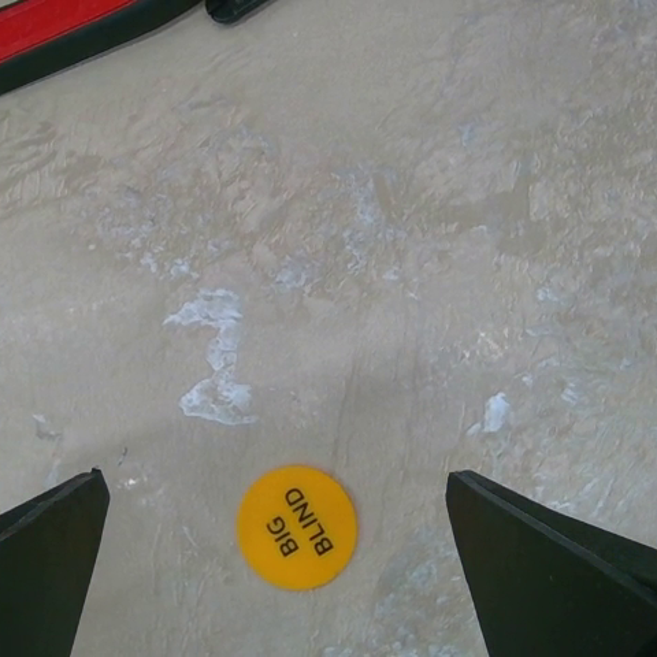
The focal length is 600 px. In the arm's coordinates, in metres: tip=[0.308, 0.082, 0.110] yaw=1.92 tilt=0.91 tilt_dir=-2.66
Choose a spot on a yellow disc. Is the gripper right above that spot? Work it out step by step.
Yellow disc: pixel (297, 512)
Going straight down, the gripper lands at: (315, 463)
Offset right in the image ≈ -0.007 m
Offset up in the image ≈ -0.020 m
Image right, in the arm's axes = (cos(yaw), sin(yaw)) = (cos(1.92), sin(1.92)) = (-0.342, 0.940)
Image up, in the arm's axes = (-sin(yaw), cos(yaw)) = (-0.940, -0.342)
Move = offset right × image right + offset up × image up = -0.007 × (-0.342, 0.940) + (-0.020) × (-0.940, -0.342) = (0.021, 0.000) m
Goal = tip + move = (0.308, 0.082) + (0.021, 0.000) = (0.329, 0.082) m
Length of the move = √(0.021² + 0.000²) = 0.021 m
Lined up (within 0.02 m)? 0.021 ≥ 0.02, so no
